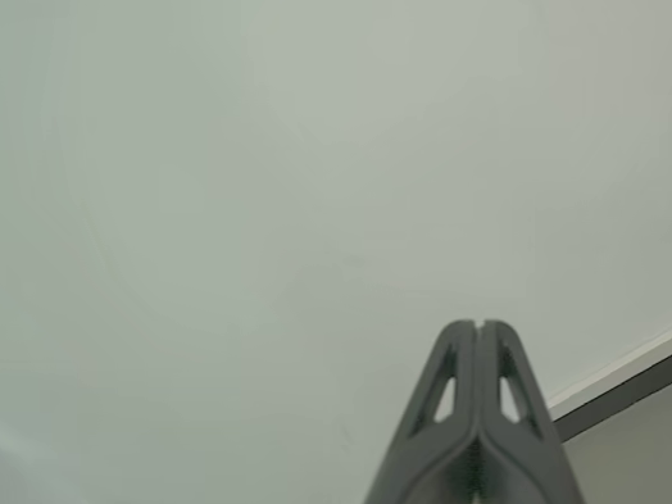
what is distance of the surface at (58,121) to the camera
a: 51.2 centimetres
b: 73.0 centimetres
b
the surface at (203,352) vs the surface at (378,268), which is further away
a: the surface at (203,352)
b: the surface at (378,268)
a
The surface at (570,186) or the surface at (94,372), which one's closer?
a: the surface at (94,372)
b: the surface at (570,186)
b
